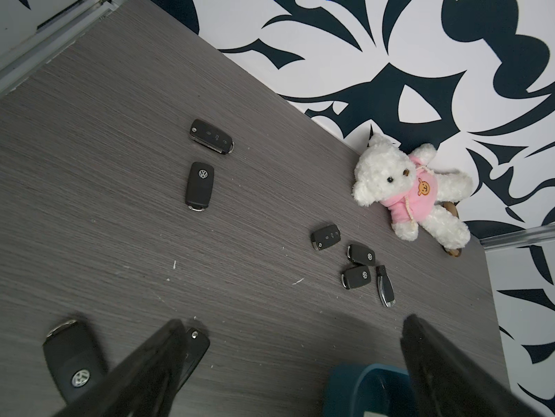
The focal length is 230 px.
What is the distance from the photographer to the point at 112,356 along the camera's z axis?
0.261 m

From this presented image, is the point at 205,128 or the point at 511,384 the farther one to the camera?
the point at 511,384

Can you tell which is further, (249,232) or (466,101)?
(466,101)

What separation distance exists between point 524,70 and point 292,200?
1.535 ft

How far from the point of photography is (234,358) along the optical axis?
1.023 ft

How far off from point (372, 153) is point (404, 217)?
0.510ft

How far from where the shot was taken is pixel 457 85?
0.430 meters

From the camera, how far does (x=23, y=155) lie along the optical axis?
0.917ft

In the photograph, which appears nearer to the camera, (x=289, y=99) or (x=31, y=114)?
(x=31, y=114)

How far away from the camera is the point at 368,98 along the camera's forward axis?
1.626 ft

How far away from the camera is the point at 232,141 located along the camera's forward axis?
0.419 m

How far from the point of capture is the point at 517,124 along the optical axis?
18.13 inches

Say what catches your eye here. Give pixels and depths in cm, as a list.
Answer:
- key (196, 343): 28.2 cm

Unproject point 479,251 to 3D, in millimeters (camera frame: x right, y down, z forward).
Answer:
(681, 135, 746)

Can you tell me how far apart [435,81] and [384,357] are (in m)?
0.503

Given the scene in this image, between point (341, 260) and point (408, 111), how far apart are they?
0.343 m

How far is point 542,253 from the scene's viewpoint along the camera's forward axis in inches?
26.43

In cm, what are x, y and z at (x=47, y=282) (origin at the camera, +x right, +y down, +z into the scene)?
(-23.6, 7.1, 25.6)
